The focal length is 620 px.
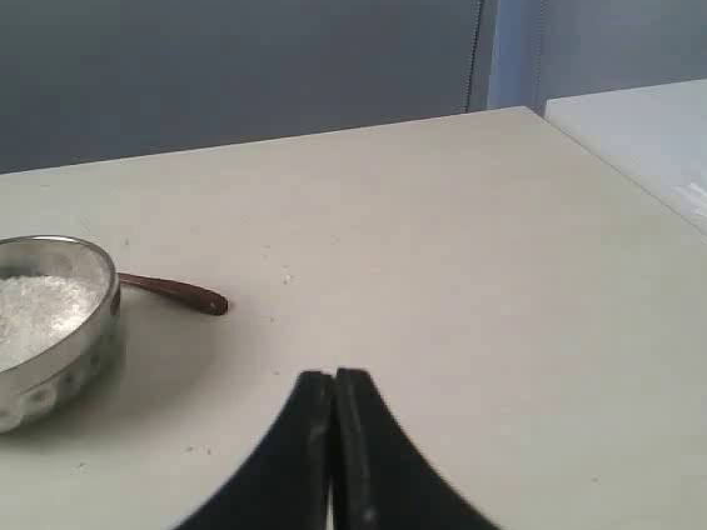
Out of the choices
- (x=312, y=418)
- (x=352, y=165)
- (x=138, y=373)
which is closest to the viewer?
(x=312, y=418)

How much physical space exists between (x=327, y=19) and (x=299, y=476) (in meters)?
0.877

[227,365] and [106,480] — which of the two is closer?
[106,480]

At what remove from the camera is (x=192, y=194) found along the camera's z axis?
22.71 inches

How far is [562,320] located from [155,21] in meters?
0.663

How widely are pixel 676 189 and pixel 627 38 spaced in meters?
0.477

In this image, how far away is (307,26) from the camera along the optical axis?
0.867 m

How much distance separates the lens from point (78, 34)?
0.785 metres

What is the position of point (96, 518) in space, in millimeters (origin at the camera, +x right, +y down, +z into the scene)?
(-126, 124, 305)

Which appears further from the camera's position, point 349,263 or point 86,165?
point 86,165

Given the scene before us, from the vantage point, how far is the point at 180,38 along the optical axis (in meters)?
0.824

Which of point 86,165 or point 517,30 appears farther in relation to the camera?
point 517,30

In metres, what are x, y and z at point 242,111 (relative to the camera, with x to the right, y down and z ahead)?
(-0.165, -0.227, 0.905)

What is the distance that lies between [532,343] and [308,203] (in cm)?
24.6

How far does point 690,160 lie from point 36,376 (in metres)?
0.559

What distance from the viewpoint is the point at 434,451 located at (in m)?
0.331

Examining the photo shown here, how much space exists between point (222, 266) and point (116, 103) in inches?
19.14

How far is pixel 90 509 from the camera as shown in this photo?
1.017 ft

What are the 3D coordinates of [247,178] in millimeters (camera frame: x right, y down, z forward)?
(-105, -85, 601)

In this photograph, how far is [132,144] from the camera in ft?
2.894

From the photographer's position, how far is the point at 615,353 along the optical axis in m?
0.386

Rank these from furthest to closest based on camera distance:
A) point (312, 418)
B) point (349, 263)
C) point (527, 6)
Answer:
point (527, 6) > point (349, 263) > point (312, 418)

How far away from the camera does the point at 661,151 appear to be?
1.949 ft
